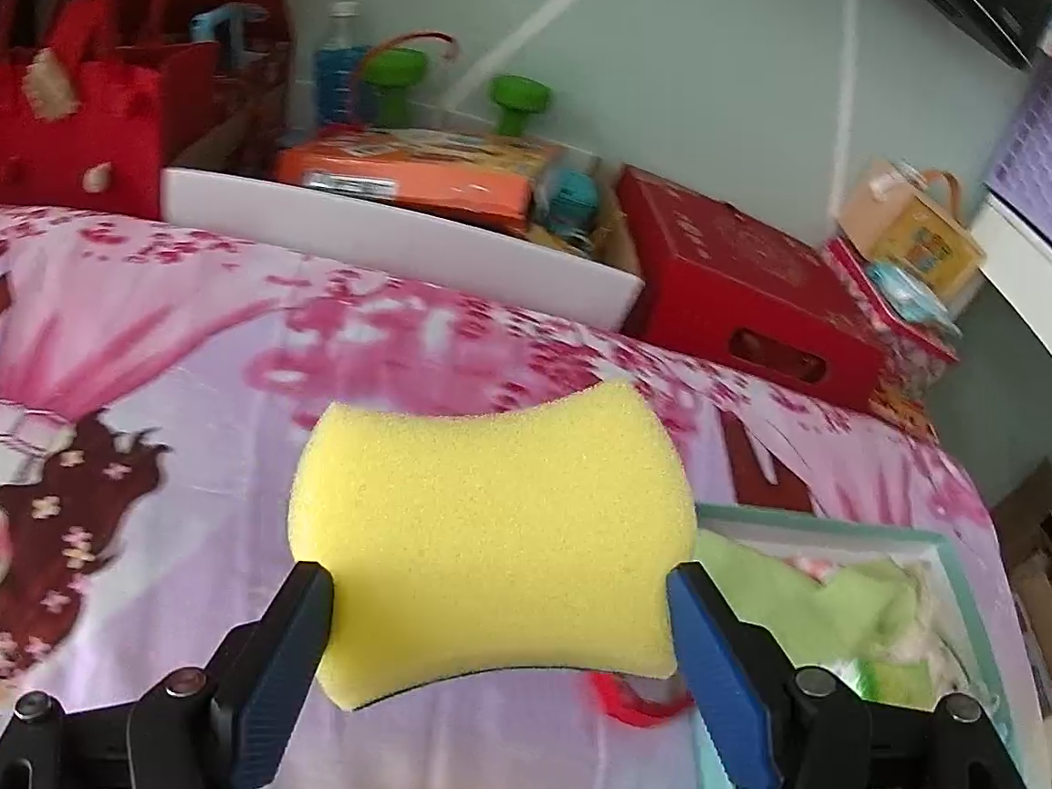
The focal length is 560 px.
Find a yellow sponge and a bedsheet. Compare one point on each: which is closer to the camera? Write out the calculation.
Yellow sponge: at (493, 543), depth ≈ 11.4 cm
Bedsheet: at (132, 365), depth ≈ 27.5 cm
Depths: 11.4 < 27.5
Closer to the camera: yellow sponge
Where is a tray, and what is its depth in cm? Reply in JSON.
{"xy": [944, 556], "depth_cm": 35.3}
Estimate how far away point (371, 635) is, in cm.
10.6
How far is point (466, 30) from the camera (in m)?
0.542
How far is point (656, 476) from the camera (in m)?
0.128
